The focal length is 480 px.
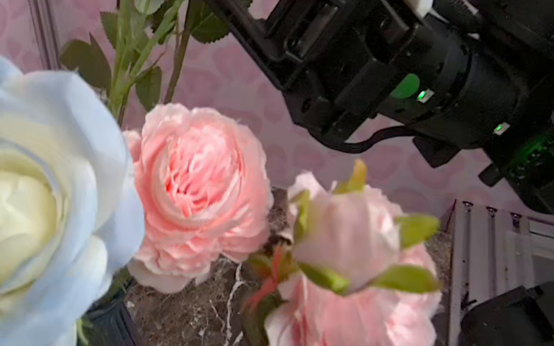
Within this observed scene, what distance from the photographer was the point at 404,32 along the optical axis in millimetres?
242

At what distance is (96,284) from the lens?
0.390 feet

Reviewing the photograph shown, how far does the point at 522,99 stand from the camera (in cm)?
31.3

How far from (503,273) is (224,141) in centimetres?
61.8

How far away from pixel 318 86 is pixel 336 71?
11 mm

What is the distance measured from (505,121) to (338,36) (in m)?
0.119

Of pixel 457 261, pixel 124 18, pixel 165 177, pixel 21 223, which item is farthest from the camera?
pixel 457 261

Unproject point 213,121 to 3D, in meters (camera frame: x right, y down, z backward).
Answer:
(-0.028, -0.021, -0.205)

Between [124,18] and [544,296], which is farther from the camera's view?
[544,296]

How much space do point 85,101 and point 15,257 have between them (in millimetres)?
45

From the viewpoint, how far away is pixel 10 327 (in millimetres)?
105

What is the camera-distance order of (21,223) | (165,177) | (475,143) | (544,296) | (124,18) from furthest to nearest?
(544,296), (475,143), (124,18), (165,177), (21,223)

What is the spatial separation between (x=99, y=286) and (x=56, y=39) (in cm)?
85.4

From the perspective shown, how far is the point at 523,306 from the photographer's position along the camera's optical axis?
0.489 metres

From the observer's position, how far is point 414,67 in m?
0.256

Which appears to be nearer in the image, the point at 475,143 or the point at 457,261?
the point at 475,143

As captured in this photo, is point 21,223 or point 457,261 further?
point 457,261

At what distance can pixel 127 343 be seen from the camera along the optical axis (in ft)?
1.391

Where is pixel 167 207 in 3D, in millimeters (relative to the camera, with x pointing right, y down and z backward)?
(-43, 13, -182)

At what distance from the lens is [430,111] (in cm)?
29.0

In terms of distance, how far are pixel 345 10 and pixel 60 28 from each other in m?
0.763

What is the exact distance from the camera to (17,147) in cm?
11.4

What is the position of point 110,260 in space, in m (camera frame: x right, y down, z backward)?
(-0.046, 0.023, -0.125)
